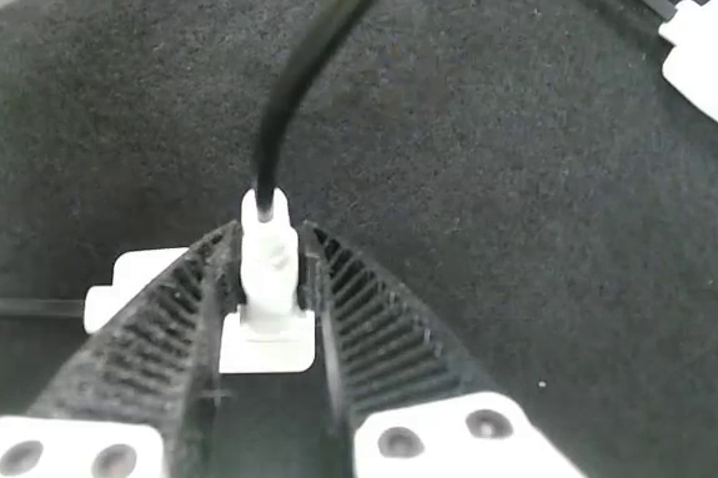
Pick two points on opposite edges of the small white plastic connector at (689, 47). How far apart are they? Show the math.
Real span ~ 2.8 cm
Edge pixels: (689, 0), (689, 100)
Span in pixels = 100 - 0 = 100 px
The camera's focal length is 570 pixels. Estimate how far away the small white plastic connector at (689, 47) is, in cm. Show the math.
Depth = focal length * real span / span in pixels = 570 * 2.8 / 100 = 16.0 cm
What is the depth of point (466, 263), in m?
0.156
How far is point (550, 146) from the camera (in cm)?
16.2
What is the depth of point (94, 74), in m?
0.160
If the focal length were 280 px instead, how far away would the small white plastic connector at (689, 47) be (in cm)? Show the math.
Depth = focal length * real span / span in pixels = 280 * 2.8 / 100 = 7.8 cm
